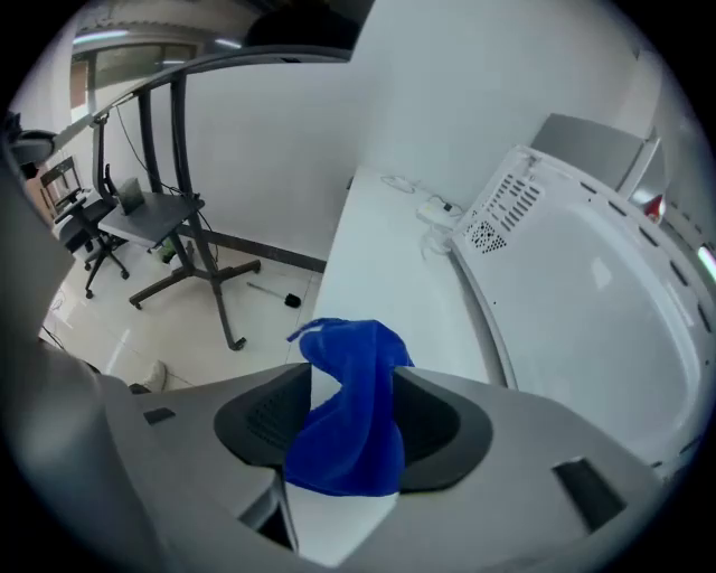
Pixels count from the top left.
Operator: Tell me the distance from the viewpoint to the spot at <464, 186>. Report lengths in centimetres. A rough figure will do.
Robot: About 67 centimeters
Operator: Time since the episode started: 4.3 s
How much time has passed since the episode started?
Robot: 4.3 seconds
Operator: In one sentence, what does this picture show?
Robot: A fisheye view from a gripper holding a blue cloth above a white surface, with a white appliance-like object on the right and a room in the background.
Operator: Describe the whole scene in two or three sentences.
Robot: The gripper is holding a piece of blue fabric over a white tabletop, and a large white object with vent holes and a rounded panel sits to the right. On the left, beyond the table, are a dark wheeled stand, an office chair and a pale tiled floor. White walls and ceiling lights are also visible.
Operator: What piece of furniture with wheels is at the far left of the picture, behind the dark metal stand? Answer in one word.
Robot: Chair
